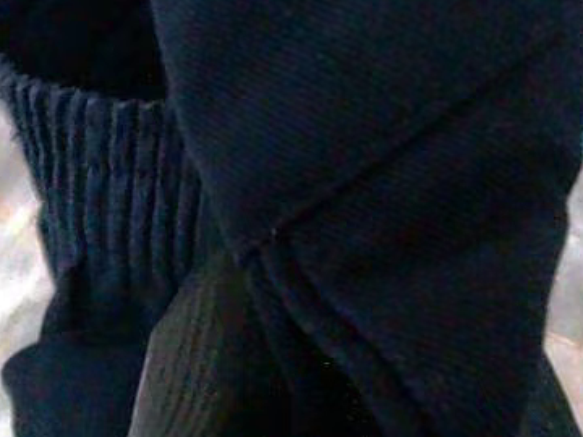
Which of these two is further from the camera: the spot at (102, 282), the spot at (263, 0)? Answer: spot at (102, 282)
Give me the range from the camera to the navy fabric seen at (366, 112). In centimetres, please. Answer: 5.8
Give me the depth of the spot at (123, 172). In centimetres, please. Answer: 9.5
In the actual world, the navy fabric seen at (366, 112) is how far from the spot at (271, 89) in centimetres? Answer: 0.9
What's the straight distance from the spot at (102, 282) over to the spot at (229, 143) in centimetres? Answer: 5.3
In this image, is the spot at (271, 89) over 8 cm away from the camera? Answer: No
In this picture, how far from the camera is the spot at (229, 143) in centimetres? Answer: 6.3
